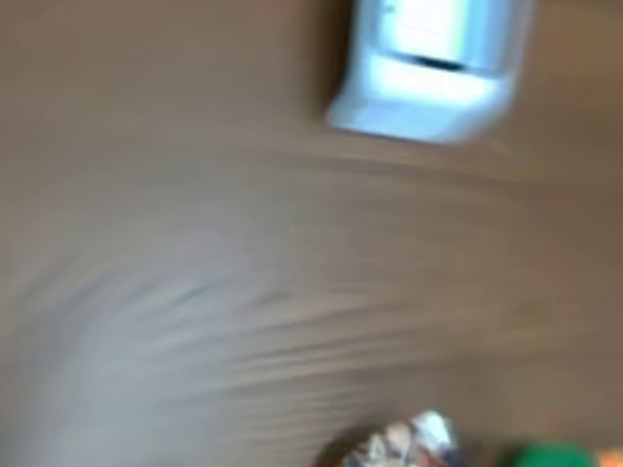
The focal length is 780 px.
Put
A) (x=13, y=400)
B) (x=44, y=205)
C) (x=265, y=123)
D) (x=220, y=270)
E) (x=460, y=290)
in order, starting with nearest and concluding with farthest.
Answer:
(x=13, y=400), (x=44, y=205), (x=220, y=270), (x=265, y=123), (x=460, y=290)

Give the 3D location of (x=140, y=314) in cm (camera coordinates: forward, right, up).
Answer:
(44.9, -10.0, -4.7)

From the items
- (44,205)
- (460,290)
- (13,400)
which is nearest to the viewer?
(13,400)

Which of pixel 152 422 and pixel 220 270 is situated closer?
pixel 152 422

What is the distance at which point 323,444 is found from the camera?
0.481m

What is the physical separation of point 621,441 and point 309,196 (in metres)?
0.282

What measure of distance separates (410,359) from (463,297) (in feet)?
0.197

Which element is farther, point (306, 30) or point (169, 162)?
point (306, 30)

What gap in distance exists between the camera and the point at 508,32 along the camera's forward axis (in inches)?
20.00

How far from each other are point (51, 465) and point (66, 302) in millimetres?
90

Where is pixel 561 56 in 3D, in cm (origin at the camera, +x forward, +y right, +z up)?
(62.3, 18.9, 13.6)

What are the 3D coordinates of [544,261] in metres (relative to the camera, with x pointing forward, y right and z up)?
(0.577, 0.163, -0.019)

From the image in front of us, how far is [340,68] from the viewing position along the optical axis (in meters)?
0.539

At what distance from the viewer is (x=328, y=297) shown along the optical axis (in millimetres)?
502

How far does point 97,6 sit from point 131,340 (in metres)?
0.209

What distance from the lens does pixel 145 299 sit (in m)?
0.452

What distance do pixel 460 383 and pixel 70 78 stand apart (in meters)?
0.317

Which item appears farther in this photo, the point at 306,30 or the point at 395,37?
the point at 306,30

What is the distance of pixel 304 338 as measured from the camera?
490 mm

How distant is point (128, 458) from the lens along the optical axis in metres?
0.431

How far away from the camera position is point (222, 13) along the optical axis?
510mm

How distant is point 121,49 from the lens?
0.476m

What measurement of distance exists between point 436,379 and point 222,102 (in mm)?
226
